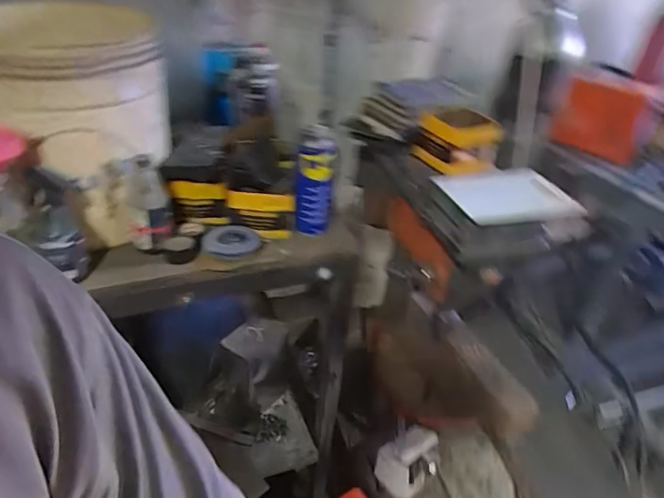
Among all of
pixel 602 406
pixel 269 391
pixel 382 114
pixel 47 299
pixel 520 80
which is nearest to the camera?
pixel 47 299

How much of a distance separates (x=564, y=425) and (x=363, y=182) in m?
1.270

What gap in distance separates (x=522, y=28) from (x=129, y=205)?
4.479ft

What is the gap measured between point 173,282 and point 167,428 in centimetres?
52.0

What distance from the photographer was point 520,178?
3.072 ft

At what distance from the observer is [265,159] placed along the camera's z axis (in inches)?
38.43

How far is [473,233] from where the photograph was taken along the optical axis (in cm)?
86.0

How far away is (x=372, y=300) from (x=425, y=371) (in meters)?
1.024

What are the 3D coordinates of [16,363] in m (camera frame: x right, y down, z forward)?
(-0.140, 0.051, 0.217)

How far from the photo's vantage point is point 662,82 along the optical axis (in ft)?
6.637

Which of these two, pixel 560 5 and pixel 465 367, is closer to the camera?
pixel 465 367

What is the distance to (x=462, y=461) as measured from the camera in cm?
184.1

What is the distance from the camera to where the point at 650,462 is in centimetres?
171.3

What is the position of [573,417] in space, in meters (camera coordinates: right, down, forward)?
(0.921, 0.644, 1.868)

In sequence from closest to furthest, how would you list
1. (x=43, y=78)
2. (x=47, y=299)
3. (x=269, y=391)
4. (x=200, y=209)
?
(x=47, y=299), (x=43, y=78), (x=200, y=209), (x=269, y=391)

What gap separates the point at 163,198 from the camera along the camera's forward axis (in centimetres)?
80.1

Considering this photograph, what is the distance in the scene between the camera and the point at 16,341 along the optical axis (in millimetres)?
218

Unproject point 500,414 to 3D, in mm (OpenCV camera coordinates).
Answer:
(396, 389, 1149)

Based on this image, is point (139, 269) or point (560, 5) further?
point (560, 5)

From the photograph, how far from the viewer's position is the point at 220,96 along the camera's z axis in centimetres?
118.6

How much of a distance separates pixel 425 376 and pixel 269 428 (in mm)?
431

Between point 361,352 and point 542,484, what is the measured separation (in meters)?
0.846

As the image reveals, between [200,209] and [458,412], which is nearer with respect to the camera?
[200,209]
